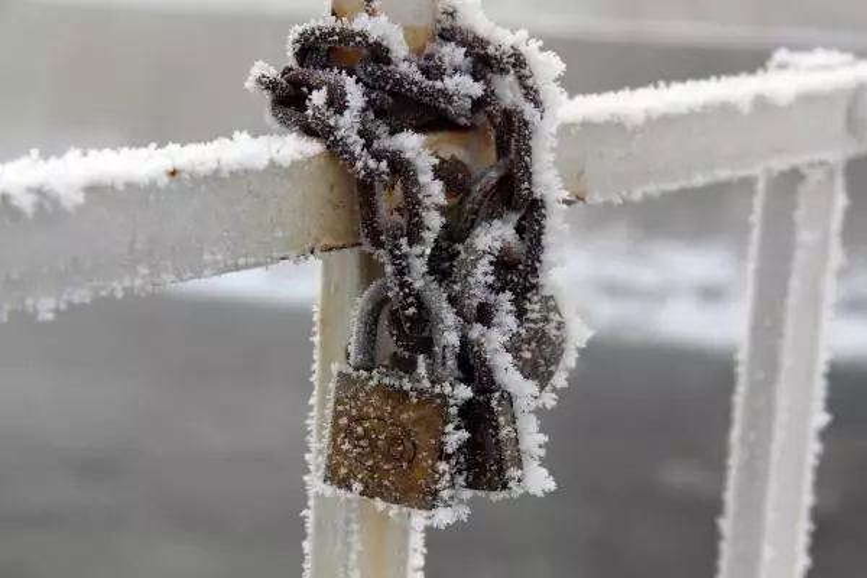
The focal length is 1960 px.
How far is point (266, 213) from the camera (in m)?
0.691
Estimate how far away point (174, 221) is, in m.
0.661
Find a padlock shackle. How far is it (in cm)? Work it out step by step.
Location: (441, 334)
Edges: (435, 283), (447, 380)
Size in the image = sqrt((447 - 435)^2 + (380 - 283)^2) = 98 px
True size ≈ 3.5 cm
Depth = focal length * true size / size in the image = 1960 * 3.5 / 98 = 70.0 cm
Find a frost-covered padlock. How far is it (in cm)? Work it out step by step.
Location: (389, 422)
Edges: (366, 292), (406, 506)
Size in the image = sqrt((406 - 366)^2 + (506 - 292)^2) = 218 px
True size ≈ 7.8 cm
Depth = focal length * true size / size in the image = 1960 * 7.8 / 218 = 70.1 cm
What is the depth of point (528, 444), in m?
0.720
